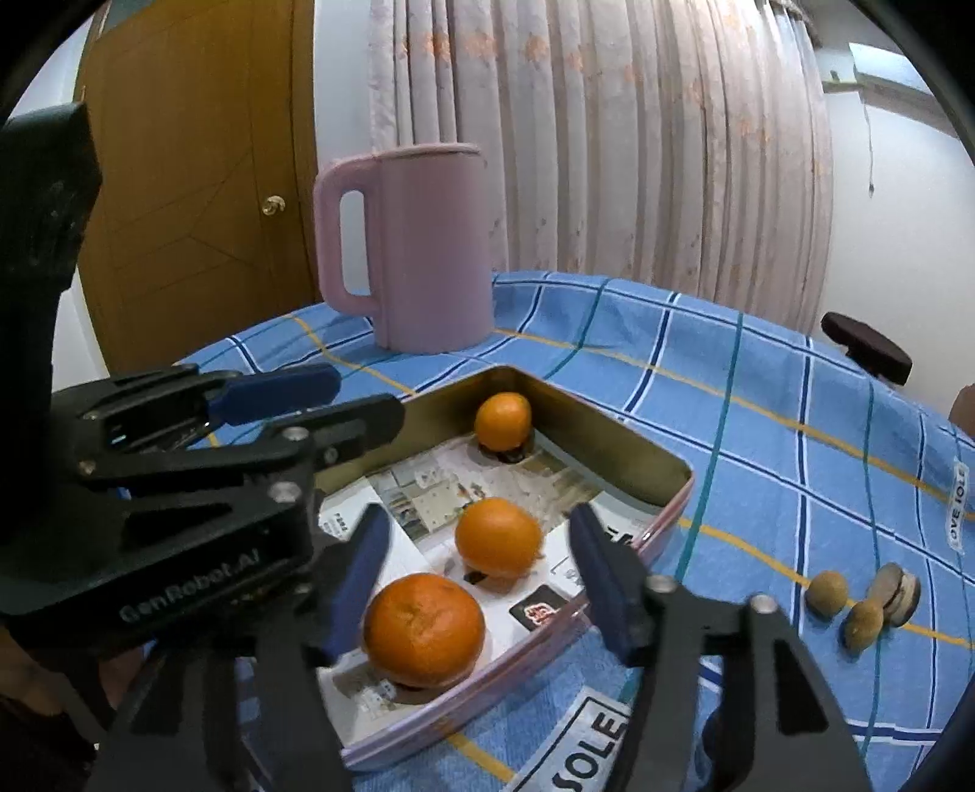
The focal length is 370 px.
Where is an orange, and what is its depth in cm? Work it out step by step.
Position in the image: (498, 537)
Opposite edges: (458, 519), (537, 559)
Apparent size = √((537 - 458)² + (559 - 519)²) = 89 px
Actual size ≈ 3.9 cm
Distance from the camera = focal length · actual size / apparent size = 370 · 3.9 / 89 = 16.2 cm
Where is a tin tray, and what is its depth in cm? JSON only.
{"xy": [609, 438], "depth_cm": 19.6}
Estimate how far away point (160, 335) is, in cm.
73.6
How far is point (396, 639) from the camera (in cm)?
11.0
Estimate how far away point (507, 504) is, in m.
0.162
